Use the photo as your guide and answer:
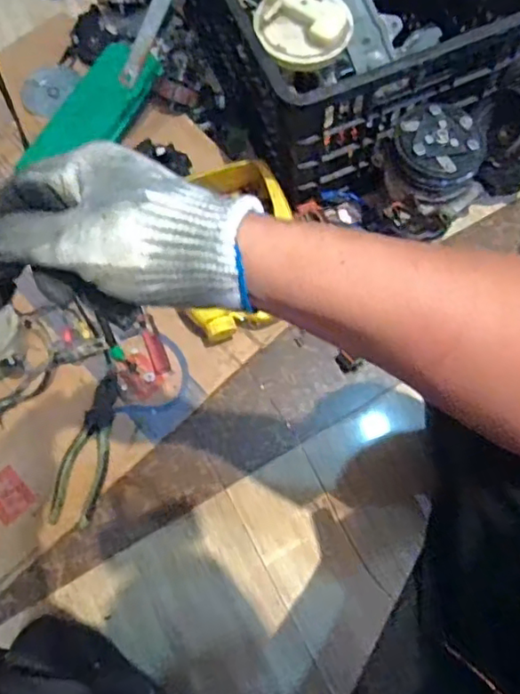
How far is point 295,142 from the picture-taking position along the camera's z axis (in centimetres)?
72.6

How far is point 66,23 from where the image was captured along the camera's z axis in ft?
3.373

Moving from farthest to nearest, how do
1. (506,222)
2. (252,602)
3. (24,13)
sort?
(24,13) > (506,222) > (252,602)

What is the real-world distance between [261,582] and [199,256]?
2.016 feet

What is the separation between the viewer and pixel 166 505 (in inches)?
32.42

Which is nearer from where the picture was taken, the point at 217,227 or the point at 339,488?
the point at 217,227

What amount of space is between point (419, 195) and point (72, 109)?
1.840 ft

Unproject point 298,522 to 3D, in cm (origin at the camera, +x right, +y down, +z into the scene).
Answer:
(5.1, 22.7, 81.0)

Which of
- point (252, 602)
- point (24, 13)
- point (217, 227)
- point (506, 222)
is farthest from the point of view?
point (24, 13)

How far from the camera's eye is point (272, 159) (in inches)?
33.94

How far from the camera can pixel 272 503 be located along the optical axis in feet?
2.683

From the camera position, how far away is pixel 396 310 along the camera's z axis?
0.278m

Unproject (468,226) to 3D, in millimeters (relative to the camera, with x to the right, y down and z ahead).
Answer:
(324, -187, 909)

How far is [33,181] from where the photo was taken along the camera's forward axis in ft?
0.981

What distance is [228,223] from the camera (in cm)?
27.9

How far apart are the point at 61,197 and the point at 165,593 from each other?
24.52 inches

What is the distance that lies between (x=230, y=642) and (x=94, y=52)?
929mm

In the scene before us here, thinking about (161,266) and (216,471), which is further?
(216,471)

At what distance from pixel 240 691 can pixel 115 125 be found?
0.792 m

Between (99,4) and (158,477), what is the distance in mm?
794

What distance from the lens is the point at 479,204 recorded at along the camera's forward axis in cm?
93.4

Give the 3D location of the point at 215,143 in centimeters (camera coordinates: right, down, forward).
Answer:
(-6.9, -31.6, 92.3)
